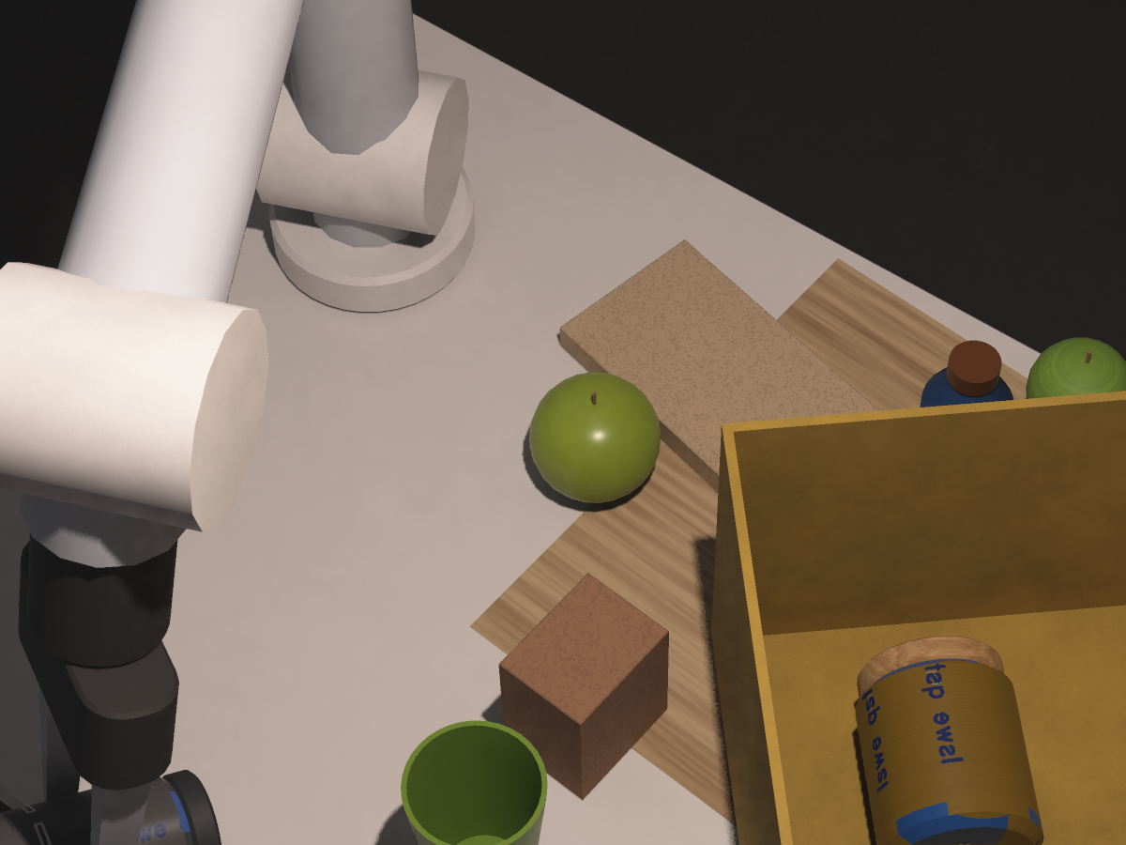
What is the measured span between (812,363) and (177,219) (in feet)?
1.907

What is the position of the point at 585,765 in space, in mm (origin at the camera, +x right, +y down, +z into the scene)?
(13, 191, 1498)

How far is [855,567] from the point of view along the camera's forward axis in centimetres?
152.7

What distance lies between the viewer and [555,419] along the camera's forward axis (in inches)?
62.79

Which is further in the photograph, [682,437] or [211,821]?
[682,437]

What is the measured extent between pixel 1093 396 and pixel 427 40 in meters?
0.632

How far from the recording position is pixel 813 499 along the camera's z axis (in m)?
1.464

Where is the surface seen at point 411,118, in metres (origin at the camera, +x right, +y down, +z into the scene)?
(-0.092, -0.184, 1.631)

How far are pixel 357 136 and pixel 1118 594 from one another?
52.7cm

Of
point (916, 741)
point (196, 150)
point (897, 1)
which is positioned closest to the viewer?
point (196, 150)

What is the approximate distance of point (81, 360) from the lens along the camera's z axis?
114.0cm

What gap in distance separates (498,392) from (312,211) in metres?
0.162

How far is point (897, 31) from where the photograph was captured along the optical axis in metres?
2.951

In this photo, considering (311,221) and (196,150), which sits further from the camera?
(311,221)

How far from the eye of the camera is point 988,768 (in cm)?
143.4

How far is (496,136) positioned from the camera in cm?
180.7

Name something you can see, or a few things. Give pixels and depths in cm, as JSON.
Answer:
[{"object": "jar", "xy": [945, 746], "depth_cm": 144.0}]

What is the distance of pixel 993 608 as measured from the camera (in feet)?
5.182
